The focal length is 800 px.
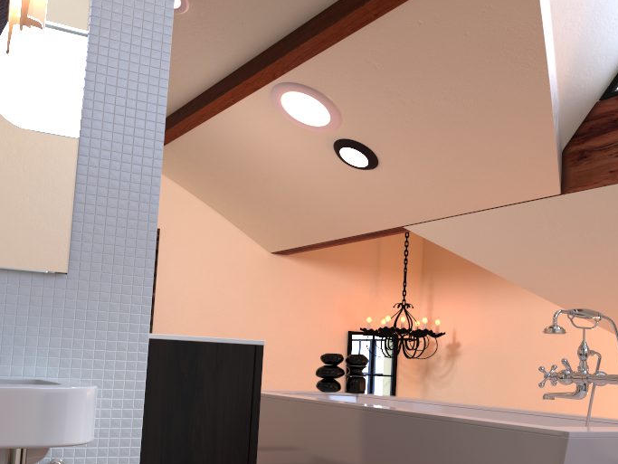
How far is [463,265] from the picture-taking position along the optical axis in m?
5.88

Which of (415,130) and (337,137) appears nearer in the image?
(415,130)

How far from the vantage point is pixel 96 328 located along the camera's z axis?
4.80 ft

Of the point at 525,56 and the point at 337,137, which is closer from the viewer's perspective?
the point at 525,56

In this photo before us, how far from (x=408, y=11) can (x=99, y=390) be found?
1.96 m

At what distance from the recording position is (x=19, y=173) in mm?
1418

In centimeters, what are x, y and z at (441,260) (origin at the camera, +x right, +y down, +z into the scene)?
(100, 22, 611)

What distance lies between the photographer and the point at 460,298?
5.85 meters

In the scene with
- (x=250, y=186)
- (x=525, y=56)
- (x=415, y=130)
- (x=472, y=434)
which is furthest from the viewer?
(x=250, y=186)

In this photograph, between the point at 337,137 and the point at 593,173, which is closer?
the point at 593,173

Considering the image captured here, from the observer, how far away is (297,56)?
335 cm

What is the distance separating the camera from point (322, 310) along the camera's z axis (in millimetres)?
5772

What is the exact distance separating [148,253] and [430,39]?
1.81 m

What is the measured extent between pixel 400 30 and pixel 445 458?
5.10 ft

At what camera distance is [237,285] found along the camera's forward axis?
5450 millimetres

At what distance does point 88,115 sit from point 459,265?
4679 mm

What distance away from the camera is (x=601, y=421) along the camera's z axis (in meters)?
2.83

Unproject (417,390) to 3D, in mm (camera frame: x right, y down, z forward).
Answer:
(837, 1219, 6117)

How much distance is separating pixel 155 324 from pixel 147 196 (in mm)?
3690

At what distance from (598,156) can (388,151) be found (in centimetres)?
94

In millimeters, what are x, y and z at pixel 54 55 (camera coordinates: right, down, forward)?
(-465, -321, 1489)

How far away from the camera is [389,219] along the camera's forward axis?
4333 millimetres

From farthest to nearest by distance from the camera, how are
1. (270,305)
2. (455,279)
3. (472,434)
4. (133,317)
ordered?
(455,279) → (270,305) → (472,434) → (133,317)
